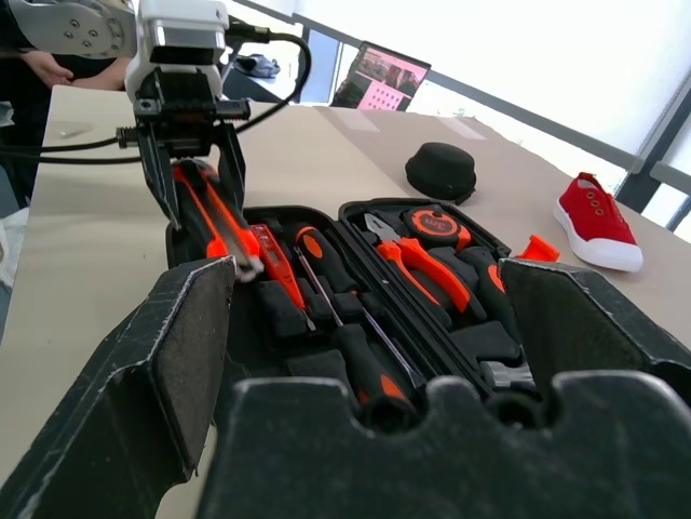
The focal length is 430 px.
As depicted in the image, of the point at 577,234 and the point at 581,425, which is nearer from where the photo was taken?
the point at 581,425

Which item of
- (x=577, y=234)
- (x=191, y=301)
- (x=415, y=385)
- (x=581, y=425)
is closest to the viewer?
(x=581, y=425)

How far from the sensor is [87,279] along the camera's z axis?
29.3 centimetres

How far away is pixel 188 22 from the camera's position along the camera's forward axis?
0.811 ft

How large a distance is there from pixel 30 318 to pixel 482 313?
301 mm

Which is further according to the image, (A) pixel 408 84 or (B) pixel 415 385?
(A) pixel 408 84

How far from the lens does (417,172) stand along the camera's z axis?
540 millimetres

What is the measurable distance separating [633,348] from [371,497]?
4.6cm

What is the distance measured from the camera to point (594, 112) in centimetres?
83.0

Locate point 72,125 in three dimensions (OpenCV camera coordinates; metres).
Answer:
(-0.308, -0.149, 0.483)

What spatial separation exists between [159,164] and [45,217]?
0.151m

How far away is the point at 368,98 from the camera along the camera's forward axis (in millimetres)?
1107

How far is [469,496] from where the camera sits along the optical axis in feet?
0.124

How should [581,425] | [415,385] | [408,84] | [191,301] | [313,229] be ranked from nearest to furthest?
[581,425], [191,301], [415,385], [313,229], [408,84]

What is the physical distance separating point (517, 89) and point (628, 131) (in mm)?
246

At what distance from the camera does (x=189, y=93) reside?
269mm

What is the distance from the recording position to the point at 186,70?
0.274 meters

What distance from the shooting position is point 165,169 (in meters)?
0.261

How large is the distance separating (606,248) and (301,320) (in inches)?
14.60

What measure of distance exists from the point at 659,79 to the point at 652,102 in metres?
0.037

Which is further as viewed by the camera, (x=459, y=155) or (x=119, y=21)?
(x=459, y=155)

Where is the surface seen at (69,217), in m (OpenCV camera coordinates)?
(-0.223, -0.031, 0.344)

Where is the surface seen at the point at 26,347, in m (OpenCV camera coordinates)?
(-0.182, 0.053, 0.243)
